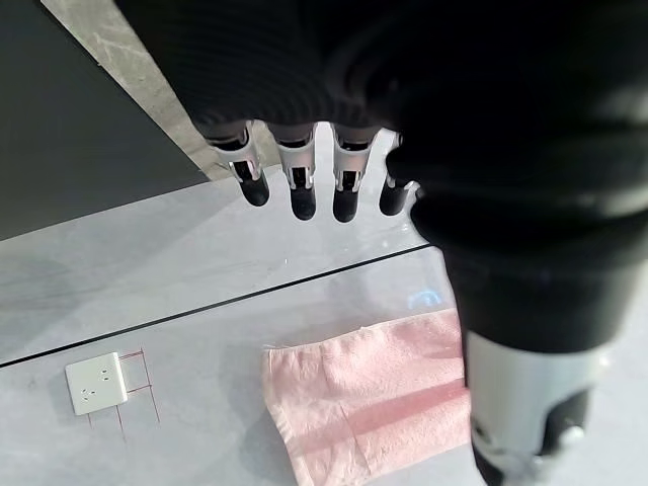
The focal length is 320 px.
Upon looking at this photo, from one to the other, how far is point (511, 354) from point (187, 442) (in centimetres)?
57.2

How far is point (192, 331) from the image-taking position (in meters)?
0.52

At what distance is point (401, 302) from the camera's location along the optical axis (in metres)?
0.53

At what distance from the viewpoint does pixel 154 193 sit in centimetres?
53.3

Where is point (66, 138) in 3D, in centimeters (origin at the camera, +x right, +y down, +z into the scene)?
(-28.1, -13.3, 33.4)

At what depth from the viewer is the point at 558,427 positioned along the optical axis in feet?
0.25

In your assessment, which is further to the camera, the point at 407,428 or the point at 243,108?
the point at 407,428

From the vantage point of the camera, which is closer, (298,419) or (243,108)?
(243,108)

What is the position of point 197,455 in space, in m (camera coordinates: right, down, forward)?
(-0.210, 0.304, 0.500)

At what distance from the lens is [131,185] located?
486 millimetres

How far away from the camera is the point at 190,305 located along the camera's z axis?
1.716 ft

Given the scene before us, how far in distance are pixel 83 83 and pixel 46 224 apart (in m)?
0.39

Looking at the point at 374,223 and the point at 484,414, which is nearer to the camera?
the point at 484,414

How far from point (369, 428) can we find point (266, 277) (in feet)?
0.90

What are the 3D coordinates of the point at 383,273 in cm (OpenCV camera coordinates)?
(8.8, 1.9, 53.3)

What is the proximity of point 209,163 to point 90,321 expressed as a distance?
0.33 m

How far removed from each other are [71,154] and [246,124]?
38.8cm

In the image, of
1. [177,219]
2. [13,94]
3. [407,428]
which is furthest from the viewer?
[177,219]

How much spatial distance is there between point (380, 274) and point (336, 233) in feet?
0.34

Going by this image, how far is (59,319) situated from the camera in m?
0.52

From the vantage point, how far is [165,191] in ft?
1.78

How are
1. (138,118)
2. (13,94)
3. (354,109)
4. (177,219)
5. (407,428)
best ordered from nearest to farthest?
(354,109) → (13,94) → (138,118) → (407,428) → (177,219)

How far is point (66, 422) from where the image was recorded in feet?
1.66
